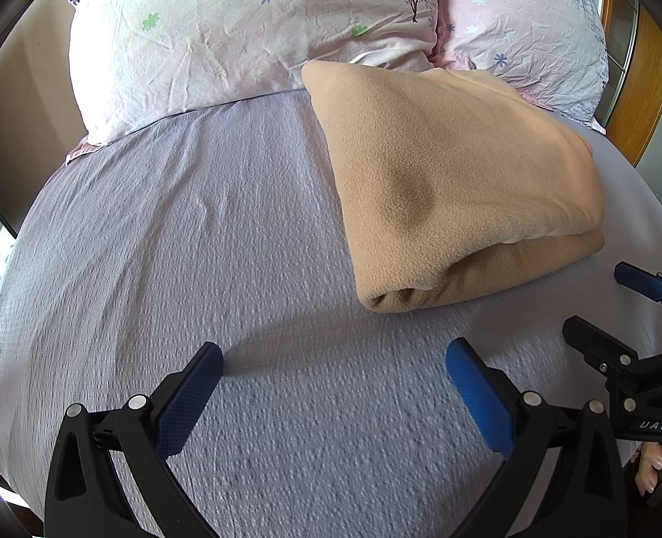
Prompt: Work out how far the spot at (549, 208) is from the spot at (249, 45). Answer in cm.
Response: 30.3 cm

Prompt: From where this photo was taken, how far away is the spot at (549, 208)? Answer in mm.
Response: 103 mm

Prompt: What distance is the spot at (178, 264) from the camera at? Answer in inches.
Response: 5.4 in

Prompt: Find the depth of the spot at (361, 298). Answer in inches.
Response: 4.2 in

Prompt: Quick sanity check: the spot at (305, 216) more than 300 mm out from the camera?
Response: No

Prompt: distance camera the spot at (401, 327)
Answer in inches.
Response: 4.6 in

